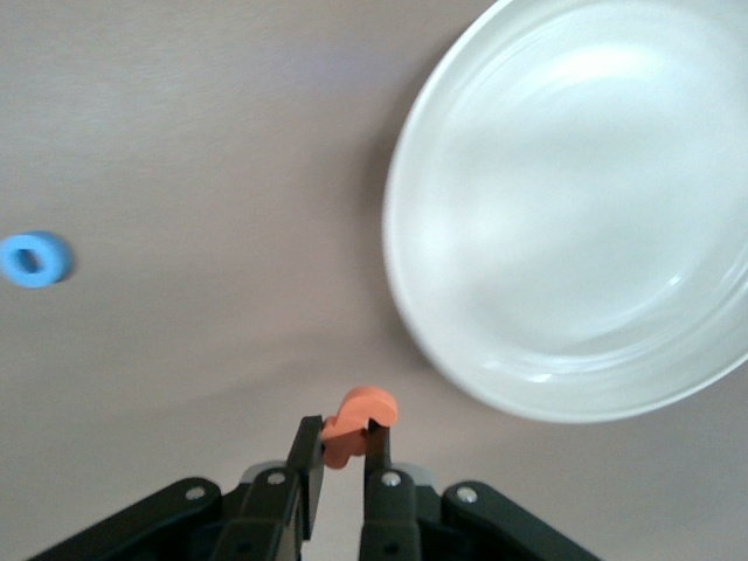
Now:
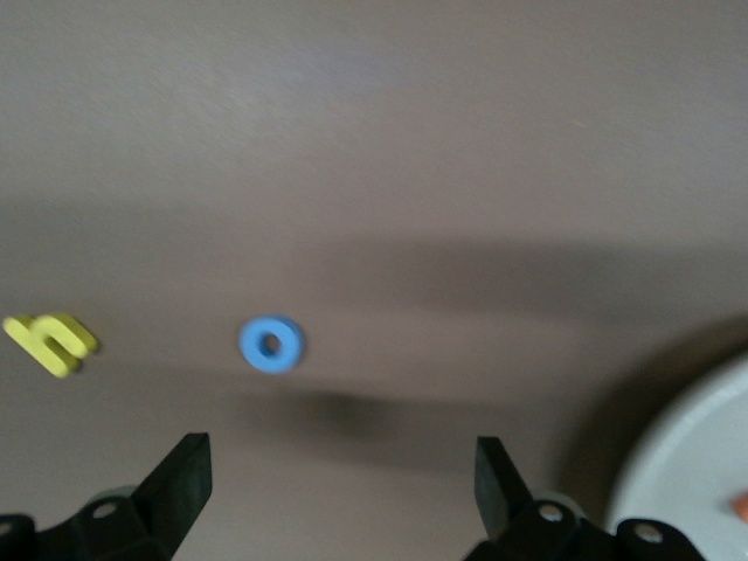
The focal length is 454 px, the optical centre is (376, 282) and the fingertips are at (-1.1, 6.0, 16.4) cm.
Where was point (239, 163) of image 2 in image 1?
out of view
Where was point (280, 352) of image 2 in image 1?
[41, 269]
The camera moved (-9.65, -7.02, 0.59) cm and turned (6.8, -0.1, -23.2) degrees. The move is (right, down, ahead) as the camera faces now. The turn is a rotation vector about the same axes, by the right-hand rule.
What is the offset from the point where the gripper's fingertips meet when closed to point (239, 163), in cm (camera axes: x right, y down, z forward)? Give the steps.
In image 1: out of view, so can't triangulate
Estimated depth ≈ 18.5 cm
Right of the camera = (x - centre x) × depth / focal length = (239 - 376) × 18.5 / 454 = -5.6 cm
Down from the camera = (y - centre y) × depth / focal length = (163 - 282) × 18.5 / 454 = -4.8 cm
Offset = (right, down, depth) - fingertips = (-5.6, -4.8, 18.5) - (-1.1, 6.0, 16.4) = (-4.5, -10.8, 2.1) cm
Between the fingers? no
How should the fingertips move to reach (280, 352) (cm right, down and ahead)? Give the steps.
In image 1: (41, 269)
Lens distortion: small
Without the rotation = (41, 269) rotated by (-6.8, 0.1, 23.2) degrees = (68, 192)
Parallax in x = 68 - 280 = -212 px
Pixels from centre = 68 - 376 = -308 px
Depth = (focal length × move right - pixels from centre × move ahead) / parallax = (454 × (-9.65) - (-308) × 0.59) / (-212) = (-4381.1 - (-181.72)) / (-212) = -4199.38 / (-212) = 19.8 cm
Right of the camera = (x - centre x) × depth / focal length = (280 - 376) × 19.8 / 454 = -4.2 cm
Down from the camera = (y - centre y) × depth / focal length = (352 - 282) × 19.8 / 454 = 3.1 cm
Offset = (right, down, depth) - fingertips = (-4.2, 3.1, 19.8) - (-1.1, 6.0, 16.4) = (-3.1, -2.9, 3.4) cm
Between the fingers? no
